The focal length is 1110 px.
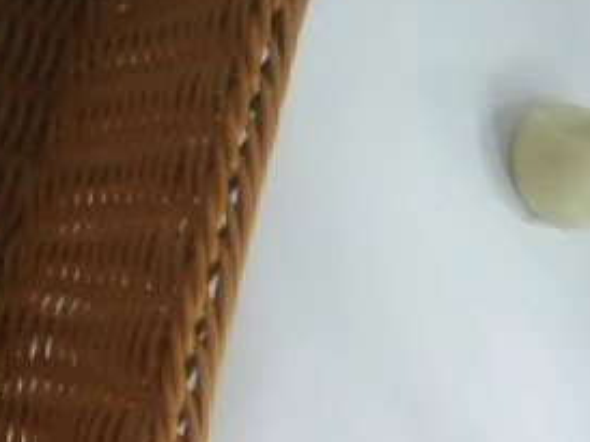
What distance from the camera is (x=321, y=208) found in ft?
1.384

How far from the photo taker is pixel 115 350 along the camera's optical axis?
0.951ft

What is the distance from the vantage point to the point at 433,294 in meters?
0.456

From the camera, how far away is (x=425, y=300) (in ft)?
1.486

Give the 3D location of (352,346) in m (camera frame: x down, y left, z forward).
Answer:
(0.048, -0.022, 0.427)

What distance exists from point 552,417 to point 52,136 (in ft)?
0.893

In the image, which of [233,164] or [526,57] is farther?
[526,57]

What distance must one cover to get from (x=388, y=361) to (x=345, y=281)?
0.126 feet

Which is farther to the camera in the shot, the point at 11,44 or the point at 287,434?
the point at 287,434

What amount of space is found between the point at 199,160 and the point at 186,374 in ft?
0.185

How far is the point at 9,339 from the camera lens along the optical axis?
0.320 meters

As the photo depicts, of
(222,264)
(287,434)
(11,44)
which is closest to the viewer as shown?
(222,264)

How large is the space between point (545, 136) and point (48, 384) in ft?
0.845

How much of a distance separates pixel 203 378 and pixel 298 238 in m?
0.149

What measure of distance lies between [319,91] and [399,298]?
0.088 m

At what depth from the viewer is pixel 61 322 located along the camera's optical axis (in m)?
0.310

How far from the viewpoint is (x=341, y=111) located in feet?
1.413

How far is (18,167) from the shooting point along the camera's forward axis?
33.8 cm

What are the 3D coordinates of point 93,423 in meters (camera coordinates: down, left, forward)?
(0.052, 0.052, 0.286)

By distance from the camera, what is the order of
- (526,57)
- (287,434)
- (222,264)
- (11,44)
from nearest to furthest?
(222,264)
(11,44)
(287,434)
(526,57)

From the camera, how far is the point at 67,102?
34.2 cm

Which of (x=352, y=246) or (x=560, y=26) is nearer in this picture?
(x=352, y=246)

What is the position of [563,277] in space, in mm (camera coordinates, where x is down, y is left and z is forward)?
(26, -124, 509)
